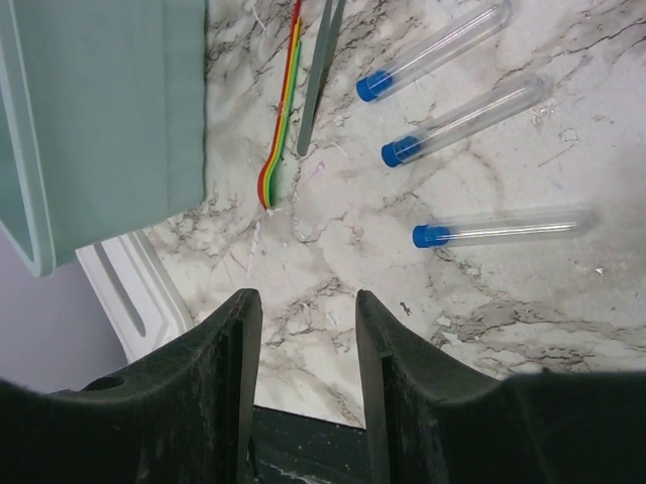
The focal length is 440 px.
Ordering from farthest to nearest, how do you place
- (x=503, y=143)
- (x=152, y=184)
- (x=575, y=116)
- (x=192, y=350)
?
(x=152, y=184)
(x=503, y=143)
(x=575, y=116)
(x=192, y=350)

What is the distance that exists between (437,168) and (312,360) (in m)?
0.192

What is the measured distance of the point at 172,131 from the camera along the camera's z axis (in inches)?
13.42

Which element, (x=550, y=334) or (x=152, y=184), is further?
(x=152, y=184)

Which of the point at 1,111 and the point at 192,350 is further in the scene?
the point at 1,111

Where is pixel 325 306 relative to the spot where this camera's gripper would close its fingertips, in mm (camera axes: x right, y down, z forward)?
(7, 27, 172)

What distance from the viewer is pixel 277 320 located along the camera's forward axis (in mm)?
371

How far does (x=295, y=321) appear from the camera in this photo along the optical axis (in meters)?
0.353

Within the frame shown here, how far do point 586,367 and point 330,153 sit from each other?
182 mm

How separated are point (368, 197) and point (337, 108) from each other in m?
0.057

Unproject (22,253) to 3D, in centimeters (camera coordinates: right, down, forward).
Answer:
(-22.7, 0.9, 32.7)

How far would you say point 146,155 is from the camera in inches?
12.93

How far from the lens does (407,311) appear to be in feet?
0.881

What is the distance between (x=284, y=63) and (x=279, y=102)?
25 mm

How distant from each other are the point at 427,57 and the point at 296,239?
15.9cm

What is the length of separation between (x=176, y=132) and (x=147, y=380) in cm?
30.3

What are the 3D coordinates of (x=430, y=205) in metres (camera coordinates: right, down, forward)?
(0.058, -0.020, 0.239)

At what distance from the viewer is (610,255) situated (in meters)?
0.183

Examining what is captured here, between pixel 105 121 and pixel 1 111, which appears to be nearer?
pixel 105 121

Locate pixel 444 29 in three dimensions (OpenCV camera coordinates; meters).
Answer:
(0.058, -0.101, 0.208)

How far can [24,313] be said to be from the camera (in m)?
0.660

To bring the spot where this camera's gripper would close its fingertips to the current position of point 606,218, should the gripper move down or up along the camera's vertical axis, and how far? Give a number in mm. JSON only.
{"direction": "up", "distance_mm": 30}

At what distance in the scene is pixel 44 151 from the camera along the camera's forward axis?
0.266 metres

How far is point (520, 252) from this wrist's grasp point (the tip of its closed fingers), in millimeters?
119

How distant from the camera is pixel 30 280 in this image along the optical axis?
0.672 metres

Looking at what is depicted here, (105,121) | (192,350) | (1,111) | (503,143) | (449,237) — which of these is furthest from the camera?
(1,111)

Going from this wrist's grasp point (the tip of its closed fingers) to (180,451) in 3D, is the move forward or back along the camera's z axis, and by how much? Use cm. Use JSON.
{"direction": "back", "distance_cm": 8.1}
